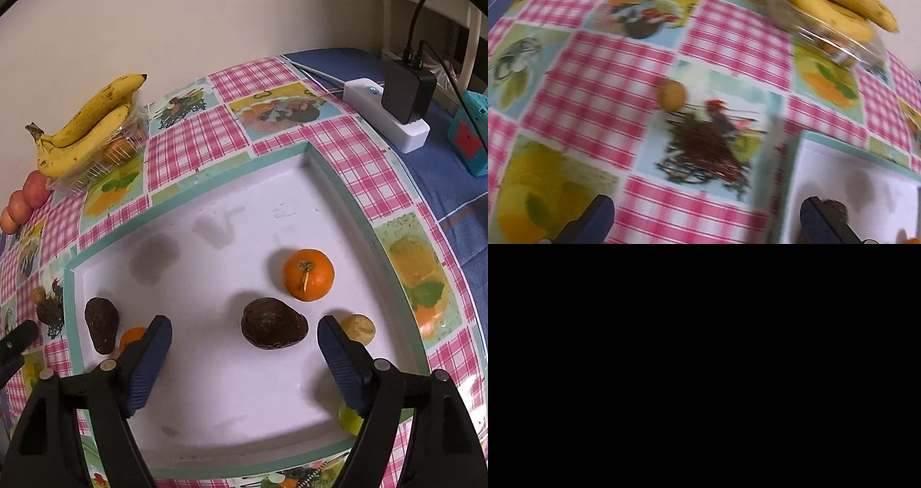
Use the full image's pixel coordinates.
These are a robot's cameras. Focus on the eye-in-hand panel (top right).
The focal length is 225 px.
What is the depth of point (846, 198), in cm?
19.7
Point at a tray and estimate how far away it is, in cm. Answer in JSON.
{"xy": [884, 177], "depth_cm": 21.6}
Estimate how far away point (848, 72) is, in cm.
27.1
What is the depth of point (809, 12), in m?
0.211
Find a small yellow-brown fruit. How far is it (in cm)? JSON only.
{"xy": [671, 95], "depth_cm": 18.0}
